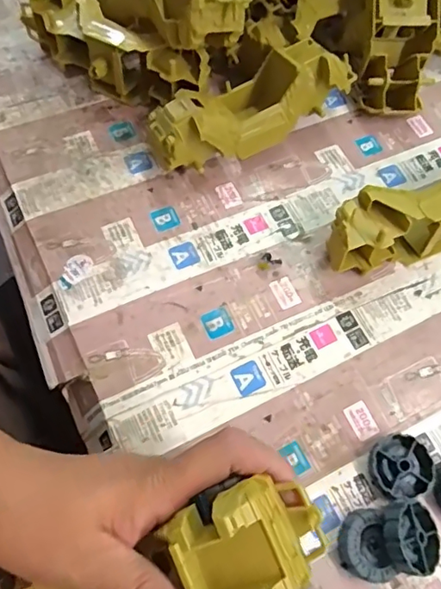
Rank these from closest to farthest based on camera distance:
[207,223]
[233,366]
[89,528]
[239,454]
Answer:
[89,528] < [239,454] < [233,366] < [207,223]

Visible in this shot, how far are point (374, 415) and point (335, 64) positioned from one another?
26.8cm

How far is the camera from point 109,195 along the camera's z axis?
1.356 ft

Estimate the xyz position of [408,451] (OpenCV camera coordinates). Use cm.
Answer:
(12.1, 10.1, 33.7)

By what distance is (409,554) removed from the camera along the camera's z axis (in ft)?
1.005

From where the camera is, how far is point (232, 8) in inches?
14.63

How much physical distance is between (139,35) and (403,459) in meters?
0.379

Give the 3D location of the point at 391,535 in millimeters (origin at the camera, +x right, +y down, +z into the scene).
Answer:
(98, 138, 304)

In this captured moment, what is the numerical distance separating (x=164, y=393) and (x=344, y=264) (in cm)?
15.8

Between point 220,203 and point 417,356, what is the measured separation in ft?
0.618

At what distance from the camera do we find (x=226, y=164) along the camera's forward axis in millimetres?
432

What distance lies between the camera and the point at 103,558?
23.5 centimetres

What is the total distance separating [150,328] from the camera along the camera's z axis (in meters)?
0.368

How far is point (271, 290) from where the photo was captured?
1.257 ft

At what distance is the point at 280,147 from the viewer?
0.441 m

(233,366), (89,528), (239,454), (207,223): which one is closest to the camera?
(89,528)

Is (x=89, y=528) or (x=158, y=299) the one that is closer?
(x=89, y=528)

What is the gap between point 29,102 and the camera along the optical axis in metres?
0.453

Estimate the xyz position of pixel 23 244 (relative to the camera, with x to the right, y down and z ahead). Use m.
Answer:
(-0.152, -0.039, 0.400)

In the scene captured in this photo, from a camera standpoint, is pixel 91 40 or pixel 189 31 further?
pixel 91 40

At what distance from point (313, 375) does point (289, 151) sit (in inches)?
7.72

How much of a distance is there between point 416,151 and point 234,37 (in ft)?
0.604

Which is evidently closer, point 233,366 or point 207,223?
point 233,366
